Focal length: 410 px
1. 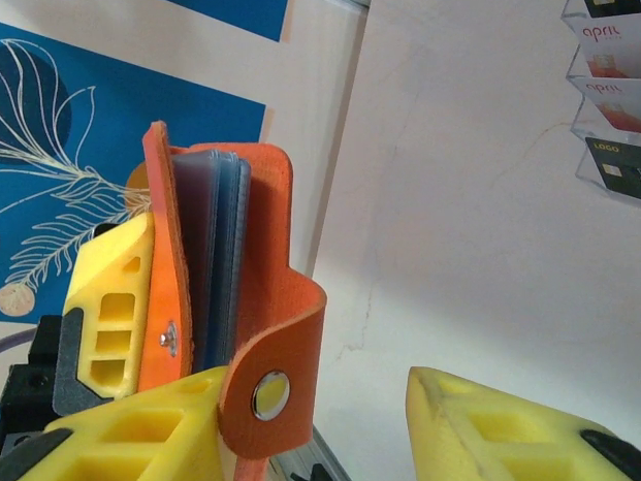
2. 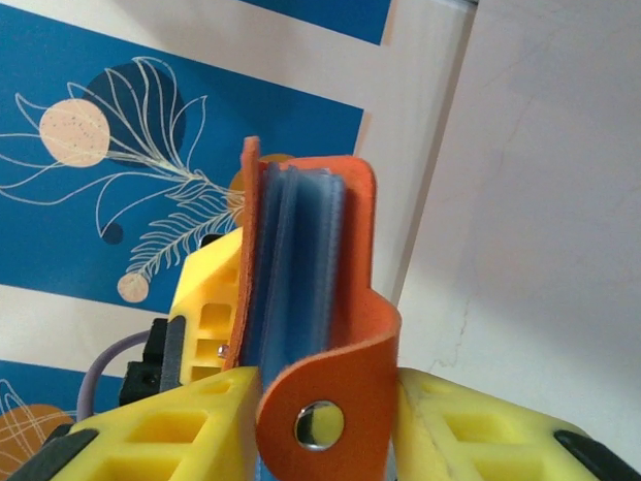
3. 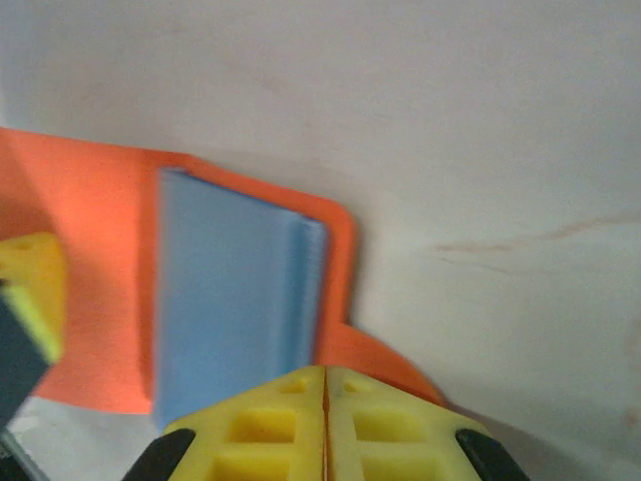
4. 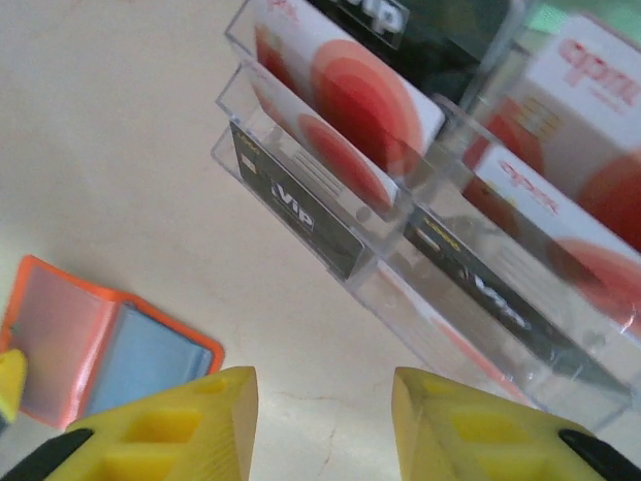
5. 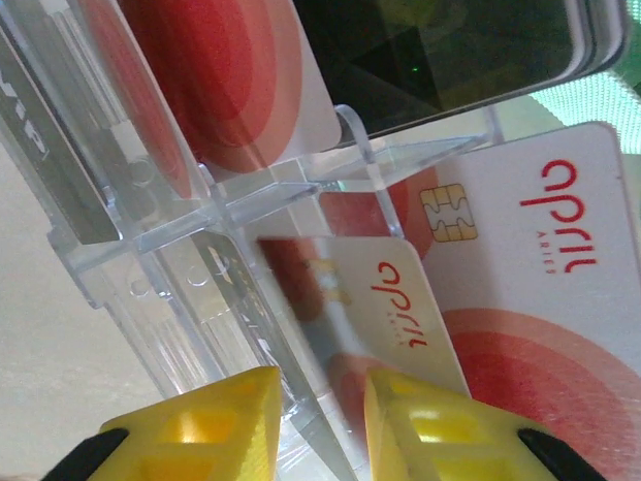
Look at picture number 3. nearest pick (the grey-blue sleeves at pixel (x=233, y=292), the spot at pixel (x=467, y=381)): the spot at pixel (x=467, y=381)
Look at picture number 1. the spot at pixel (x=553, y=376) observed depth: 0.284 metres
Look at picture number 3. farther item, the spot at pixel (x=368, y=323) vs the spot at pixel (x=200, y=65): the spot at pixel (x=200, y=65)
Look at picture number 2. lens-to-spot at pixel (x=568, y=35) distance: 0.425 metres
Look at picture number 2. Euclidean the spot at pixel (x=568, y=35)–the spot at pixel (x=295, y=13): 0.404 metres
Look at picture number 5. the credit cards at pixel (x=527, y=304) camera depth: 0.074 metres
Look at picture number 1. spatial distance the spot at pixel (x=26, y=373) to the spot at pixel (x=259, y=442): 0.133 metres
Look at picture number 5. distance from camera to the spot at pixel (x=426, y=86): 0.061 metres
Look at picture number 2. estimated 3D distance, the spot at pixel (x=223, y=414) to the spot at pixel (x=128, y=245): 0.648 metres
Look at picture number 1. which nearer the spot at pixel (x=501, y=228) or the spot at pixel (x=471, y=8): the spot at pixel (x=501, y=228)
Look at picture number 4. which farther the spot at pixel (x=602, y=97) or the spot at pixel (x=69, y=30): the spot at pixel (x=69, y=30)
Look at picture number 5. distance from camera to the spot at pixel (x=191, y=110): 0.087 metres
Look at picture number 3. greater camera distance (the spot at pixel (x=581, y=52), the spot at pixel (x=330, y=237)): the spot at pixel (x=330, y=237)
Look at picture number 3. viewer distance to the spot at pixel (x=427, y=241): 0.087 metres
